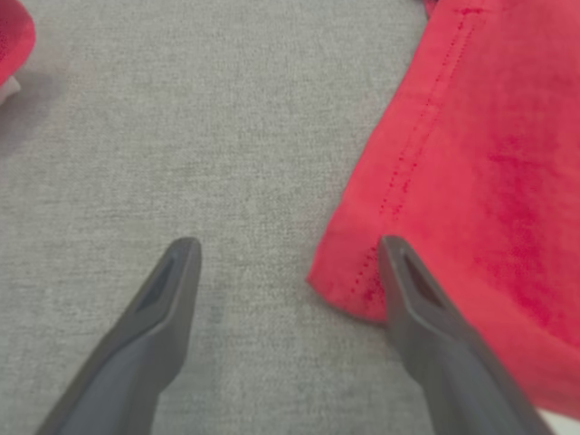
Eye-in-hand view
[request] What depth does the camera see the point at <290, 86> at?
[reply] Roughly 16.9 centimetres.
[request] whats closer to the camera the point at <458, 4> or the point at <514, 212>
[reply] The point at <514, 212>, it seems.
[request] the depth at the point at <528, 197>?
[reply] Depth: 12.7 centimetres.
